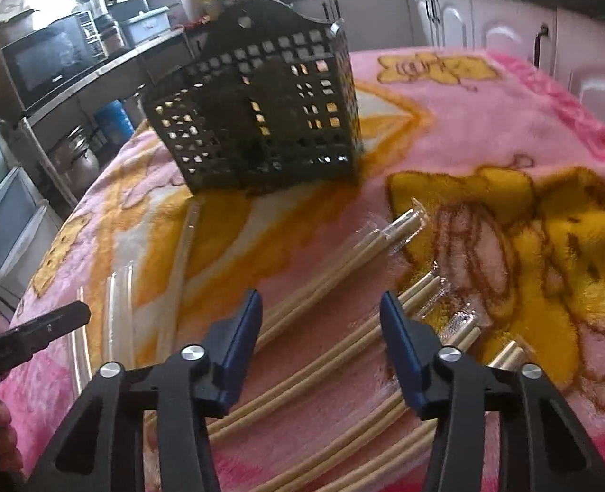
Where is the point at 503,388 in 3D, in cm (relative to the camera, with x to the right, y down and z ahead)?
(5.6, 4.2, 6.1)

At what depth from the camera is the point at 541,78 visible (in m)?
0.279

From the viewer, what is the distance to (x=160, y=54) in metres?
1.353

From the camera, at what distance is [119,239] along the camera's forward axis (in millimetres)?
278

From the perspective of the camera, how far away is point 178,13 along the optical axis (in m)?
1.265

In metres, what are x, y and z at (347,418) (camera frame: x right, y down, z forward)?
(0.020, 0.084, 0.122)

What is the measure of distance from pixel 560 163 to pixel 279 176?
257 millimetres

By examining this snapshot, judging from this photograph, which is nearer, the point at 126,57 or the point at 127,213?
the point at 127,213

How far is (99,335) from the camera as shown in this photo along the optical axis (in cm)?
19.7

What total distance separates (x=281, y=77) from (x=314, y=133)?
0.165ft

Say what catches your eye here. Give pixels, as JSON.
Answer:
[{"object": "microwave", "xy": [51, 61]}]

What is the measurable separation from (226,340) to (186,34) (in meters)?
1.825

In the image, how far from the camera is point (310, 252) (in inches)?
7.71

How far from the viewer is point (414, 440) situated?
10.3cm

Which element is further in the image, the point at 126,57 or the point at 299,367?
the point at 126,57

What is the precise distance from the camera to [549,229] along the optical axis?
0.145 m

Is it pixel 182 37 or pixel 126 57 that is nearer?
pixel 126 57

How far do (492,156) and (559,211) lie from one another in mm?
81
